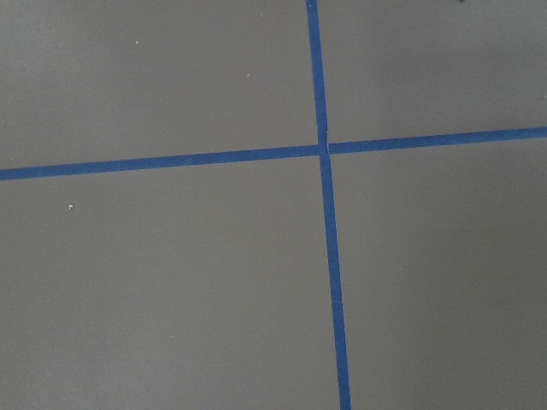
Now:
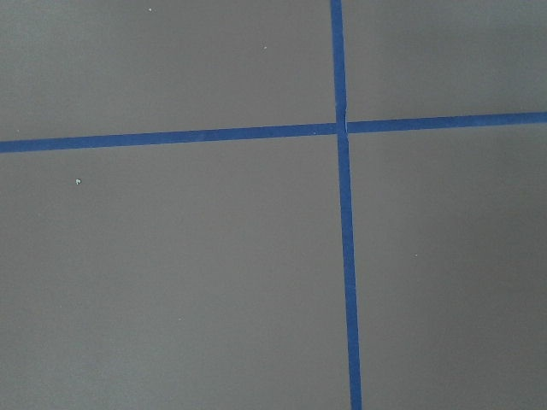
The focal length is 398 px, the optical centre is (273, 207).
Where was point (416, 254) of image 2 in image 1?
[399, 268]
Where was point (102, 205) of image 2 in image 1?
[95, 229]
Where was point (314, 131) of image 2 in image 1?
[298, 153]
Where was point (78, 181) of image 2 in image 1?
[70, 206]
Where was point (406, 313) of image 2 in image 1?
[392, 326]
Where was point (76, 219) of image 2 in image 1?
[69, 243]
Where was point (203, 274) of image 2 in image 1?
[194, 294]
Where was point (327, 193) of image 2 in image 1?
[312, 212]
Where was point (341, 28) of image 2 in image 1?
[320, 54]
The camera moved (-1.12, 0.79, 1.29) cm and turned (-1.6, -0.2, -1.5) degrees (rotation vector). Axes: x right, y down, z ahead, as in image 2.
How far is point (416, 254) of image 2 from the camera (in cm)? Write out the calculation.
In image 1: (399, 268)
Lens distortion: small
Corrected for the turn = (399, 268) rotated by (1.6, 0.2, 1.5) degrees = (399, 260)
Shift in x = 399 − 416 = -17 px
Pixels from centre = 399 − 273 = 126 px
Depth = (focal length × move right − pixels from centre × move ahead) ÷ shift = (398 × (-1.12) − 126 × 1.29) ÷ (-17) = (-445.76 − 162.54) ÷ (-17) = -608.3 ÷ (-17) = 35.8 cm
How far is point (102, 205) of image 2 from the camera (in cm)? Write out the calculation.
In image 1: (95, 229)
Lens distortion: small
Corrected for the turn = (95, 229) rotated by (1.6, 0.2, 1.5) degrees = (96, 213)
Shift in y = 213 − 205 = 8 px, too small to triangulate
Depth by eye ≈ 35.0 cm
